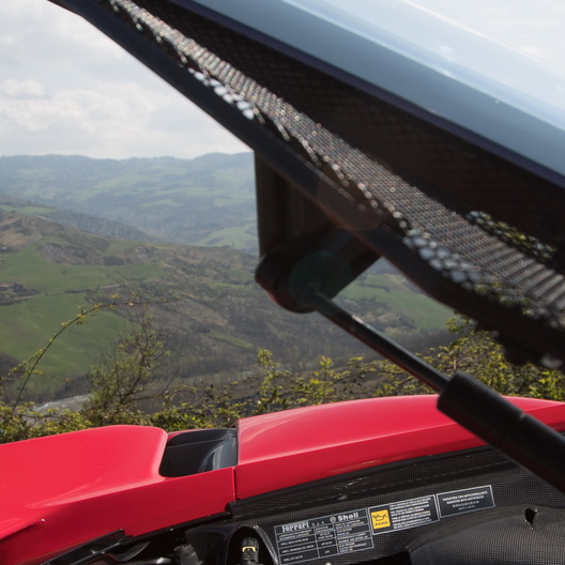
| depth of the warning label sticker at pixel (x=371, y=522) (metres) | 1.21 |
